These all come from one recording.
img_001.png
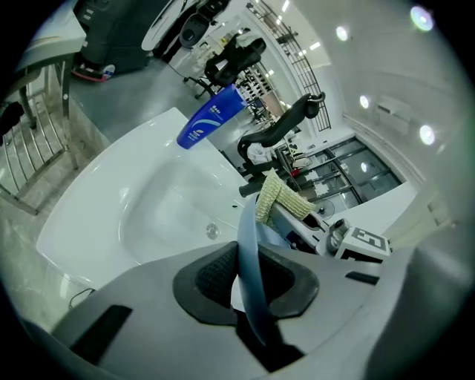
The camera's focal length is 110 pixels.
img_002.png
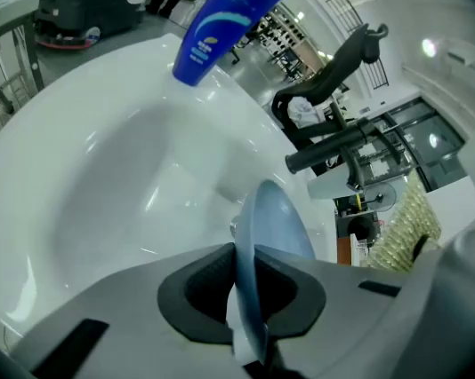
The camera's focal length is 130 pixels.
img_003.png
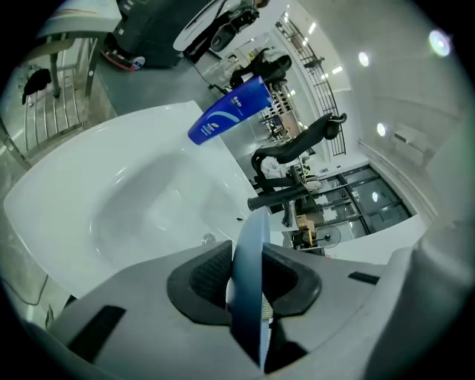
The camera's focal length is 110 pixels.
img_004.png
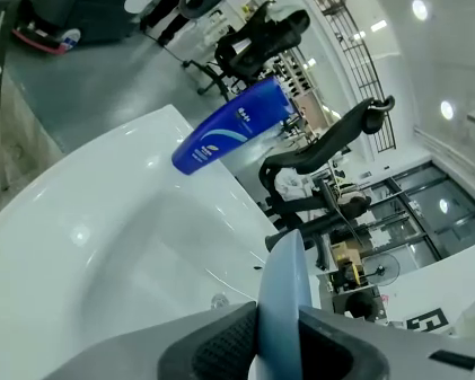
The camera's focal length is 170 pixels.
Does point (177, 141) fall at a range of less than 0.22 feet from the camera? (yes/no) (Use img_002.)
No.
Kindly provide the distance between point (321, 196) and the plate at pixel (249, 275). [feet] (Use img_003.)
17.3 feet.
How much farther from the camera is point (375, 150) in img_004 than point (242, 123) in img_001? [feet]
7.2 feet.
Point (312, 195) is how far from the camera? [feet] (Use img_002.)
1.1 feet.
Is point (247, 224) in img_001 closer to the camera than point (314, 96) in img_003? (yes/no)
Yes.
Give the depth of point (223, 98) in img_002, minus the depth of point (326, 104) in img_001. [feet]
-11.3 feet.
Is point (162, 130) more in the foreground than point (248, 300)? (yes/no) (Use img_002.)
No.
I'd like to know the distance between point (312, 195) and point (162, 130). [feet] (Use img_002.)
1.2 feet.
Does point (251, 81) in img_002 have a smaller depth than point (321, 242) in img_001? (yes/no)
No.
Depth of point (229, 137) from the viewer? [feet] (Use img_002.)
0.7 feet.
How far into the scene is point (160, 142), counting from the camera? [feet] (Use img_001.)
0.7 feet.
